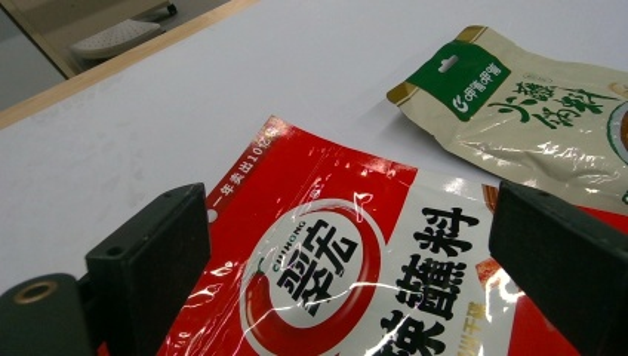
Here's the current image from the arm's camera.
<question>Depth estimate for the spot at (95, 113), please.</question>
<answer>287 mm.</answer>
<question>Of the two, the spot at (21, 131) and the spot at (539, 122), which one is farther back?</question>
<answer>The spot at (21, 131).</answer>
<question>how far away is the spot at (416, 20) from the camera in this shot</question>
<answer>297 mm.</answer>
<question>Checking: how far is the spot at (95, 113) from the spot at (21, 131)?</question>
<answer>69 mm.</answer>
